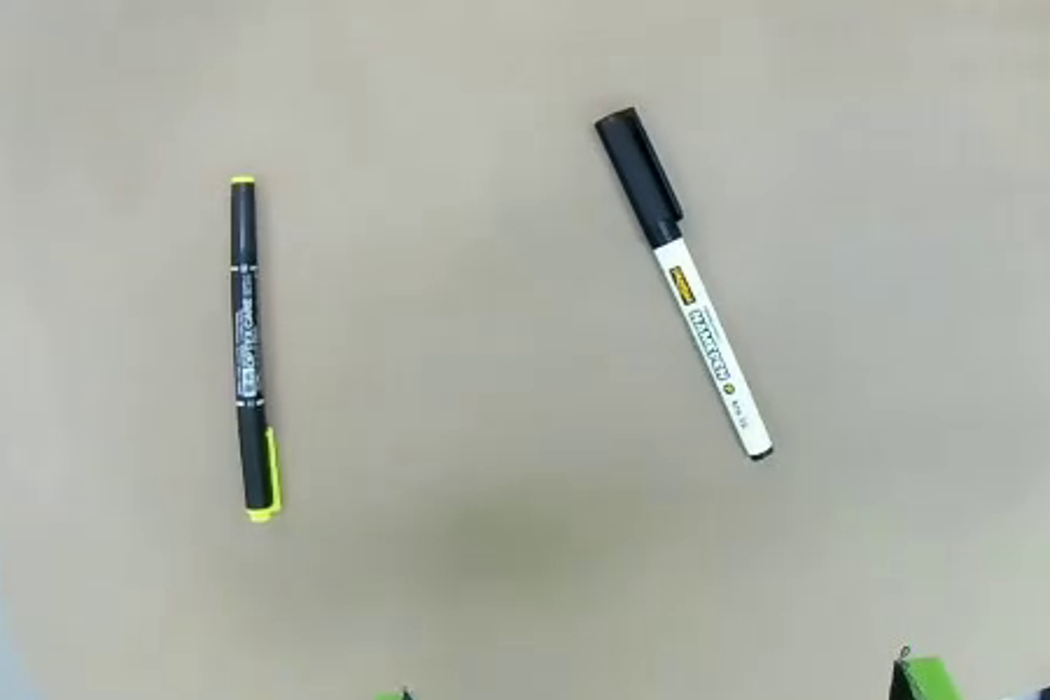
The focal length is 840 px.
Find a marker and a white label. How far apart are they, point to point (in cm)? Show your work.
Marker: pixel (633, 155), depth ≈ 28.8 cm
White label: pixel (680, 267), depth ≈ 30.3 cm
Difference in the image plane ≈ 4.2 cm
Depth difference = 30.3 - 28.8 = 1.5 cm
Total distance = sqrt(difference in the image plane^2 + depth difference^2) = sqrt(4.2^2 + 1.5^2) = 4.5 cm
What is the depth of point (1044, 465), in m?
0.325
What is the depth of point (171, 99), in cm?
28.7
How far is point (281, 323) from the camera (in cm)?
30.8
